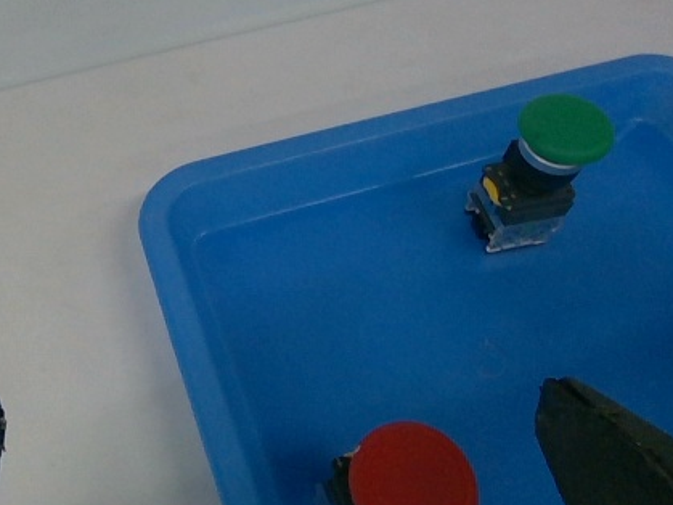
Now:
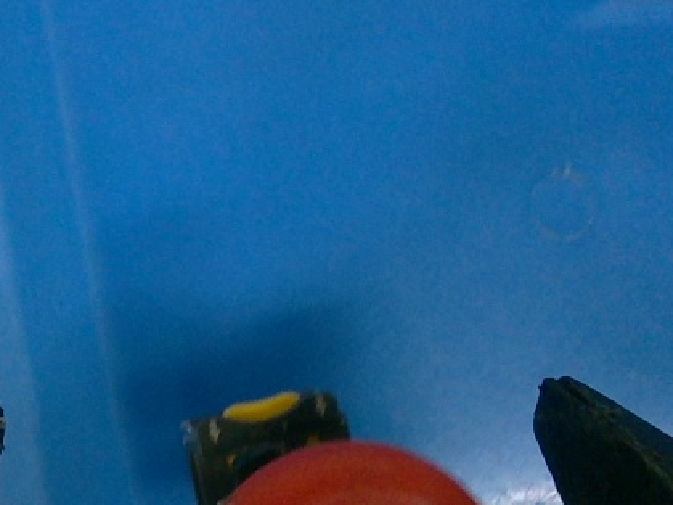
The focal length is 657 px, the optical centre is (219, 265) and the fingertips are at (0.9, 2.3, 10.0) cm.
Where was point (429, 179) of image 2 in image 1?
[416, 355]
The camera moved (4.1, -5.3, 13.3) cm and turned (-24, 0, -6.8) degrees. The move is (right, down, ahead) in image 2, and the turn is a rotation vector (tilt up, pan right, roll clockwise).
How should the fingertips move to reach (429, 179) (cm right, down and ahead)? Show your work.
Match in image 1: (416, 355)
Lens distortion: small
With the camera's turn undone = (416, 355) rotated by (24, 0, 6.8) degrees = (425, 99)
Parallax in y = 99 - 179 = -80 px
Pixels from centre = 99 - 265 = -166 px
Depth = (focal length * move down - pixels from centre * move ahead) / parallax = (657 * (-5.3) - (-166) * 13.3) / (-80) = (-3482.1 - (-2207.8)) / (-80) = -1274.3 / (-80) = 15.9 cm
Right of the camera = (x - centre x) * depth / focal length = (429 - 219) * 15.9 / 657 = 5.1 cm
Down from the camera = (y - centre y) * depth / focal length = (179 - 265) * 15.9 / 657 = -2.1 cm
From the fingertips = (right, down, depth) - fingertips = (5.1, -2.1, 15.9) - (0.9, 2.3, 10.0) = (4.2, -4.4, 5.9) cm
Between the fingers? no
